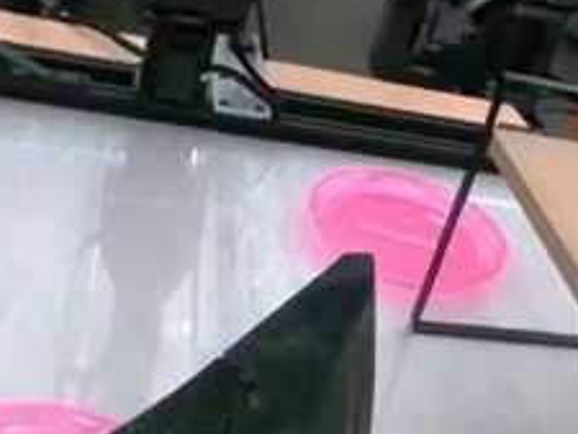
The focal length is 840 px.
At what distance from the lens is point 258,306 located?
1.704 feet

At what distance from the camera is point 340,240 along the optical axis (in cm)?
59.5

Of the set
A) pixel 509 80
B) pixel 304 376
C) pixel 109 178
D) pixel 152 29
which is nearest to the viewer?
pixel 304 376

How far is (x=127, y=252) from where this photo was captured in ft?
1.75

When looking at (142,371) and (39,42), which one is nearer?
(142,371)

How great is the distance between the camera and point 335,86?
2.675 feet

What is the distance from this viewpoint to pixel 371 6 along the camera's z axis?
3710 mm

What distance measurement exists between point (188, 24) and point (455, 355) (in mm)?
337

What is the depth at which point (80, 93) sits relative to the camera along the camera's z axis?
2.208 ft

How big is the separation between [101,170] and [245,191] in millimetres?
103

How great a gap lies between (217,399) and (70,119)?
2.031 feet

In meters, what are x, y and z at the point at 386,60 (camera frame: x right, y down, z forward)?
(0.368, -0.584, 3.045)

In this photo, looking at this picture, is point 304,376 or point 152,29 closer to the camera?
point 304,376

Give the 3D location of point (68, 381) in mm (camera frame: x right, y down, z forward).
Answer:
(-108, 80, 437)

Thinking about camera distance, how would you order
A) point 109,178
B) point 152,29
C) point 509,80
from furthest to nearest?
point 152,29 > point 109,178 > point 509,80

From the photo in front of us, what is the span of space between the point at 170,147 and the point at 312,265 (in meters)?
0.17

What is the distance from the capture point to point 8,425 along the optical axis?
404 mm

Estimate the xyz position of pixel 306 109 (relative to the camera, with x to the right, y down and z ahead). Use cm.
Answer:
(1.8, -9.7, 74.5)

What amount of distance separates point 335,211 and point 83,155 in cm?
18.7

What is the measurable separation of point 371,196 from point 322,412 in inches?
23.12

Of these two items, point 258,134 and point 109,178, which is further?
point 258,134

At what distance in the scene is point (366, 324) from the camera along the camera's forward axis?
0.09m

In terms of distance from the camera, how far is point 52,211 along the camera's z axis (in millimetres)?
554
